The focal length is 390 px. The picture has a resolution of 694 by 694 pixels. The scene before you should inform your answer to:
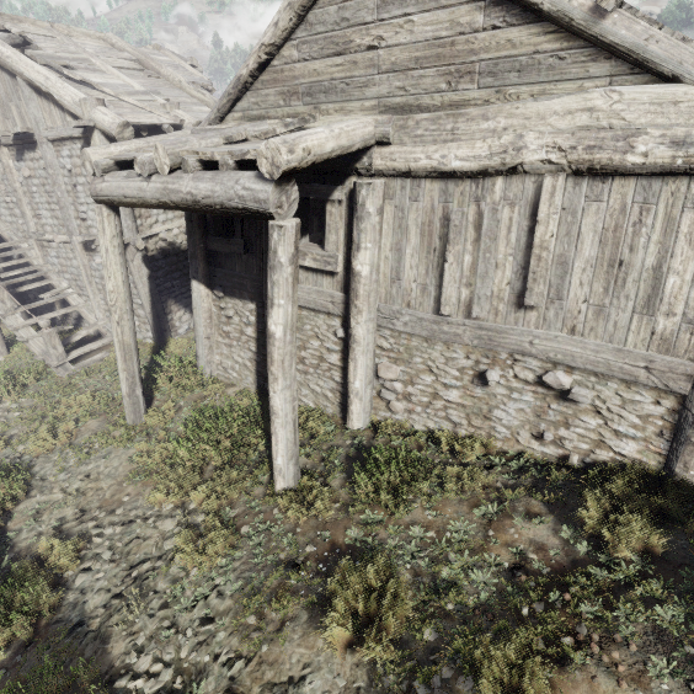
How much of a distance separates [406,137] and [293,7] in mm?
2617

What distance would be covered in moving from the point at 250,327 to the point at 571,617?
7.51 m

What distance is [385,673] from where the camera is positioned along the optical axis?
3.83m

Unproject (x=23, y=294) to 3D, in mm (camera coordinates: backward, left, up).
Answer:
(-15114, 12621, 2041)

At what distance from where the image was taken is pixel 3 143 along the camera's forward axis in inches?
463

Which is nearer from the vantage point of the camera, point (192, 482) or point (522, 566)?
point (522, 566)

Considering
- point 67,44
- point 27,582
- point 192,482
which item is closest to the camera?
point 27,582

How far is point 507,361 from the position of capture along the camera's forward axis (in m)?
6.02

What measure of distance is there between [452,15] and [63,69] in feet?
35.7

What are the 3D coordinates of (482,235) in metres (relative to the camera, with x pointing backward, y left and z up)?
(-5.58, -1.91, 1.57)

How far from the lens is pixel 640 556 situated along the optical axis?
172 inches

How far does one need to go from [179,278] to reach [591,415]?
11885 mm

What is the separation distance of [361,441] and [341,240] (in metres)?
3.70

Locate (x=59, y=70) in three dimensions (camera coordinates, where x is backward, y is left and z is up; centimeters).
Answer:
(-1034, 771, 740)

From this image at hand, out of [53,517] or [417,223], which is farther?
[53,517]

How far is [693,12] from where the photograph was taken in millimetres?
79615

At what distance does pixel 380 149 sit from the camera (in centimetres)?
610

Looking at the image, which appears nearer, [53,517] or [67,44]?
[53,517]

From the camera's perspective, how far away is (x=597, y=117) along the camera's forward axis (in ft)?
14.9

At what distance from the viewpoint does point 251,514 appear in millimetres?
6259

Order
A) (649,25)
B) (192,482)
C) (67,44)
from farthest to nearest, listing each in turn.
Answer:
(67,44)
(192,482)
(649,25)

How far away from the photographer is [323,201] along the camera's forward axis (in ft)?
40.3

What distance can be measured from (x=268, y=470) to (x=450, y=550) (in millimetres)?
3433
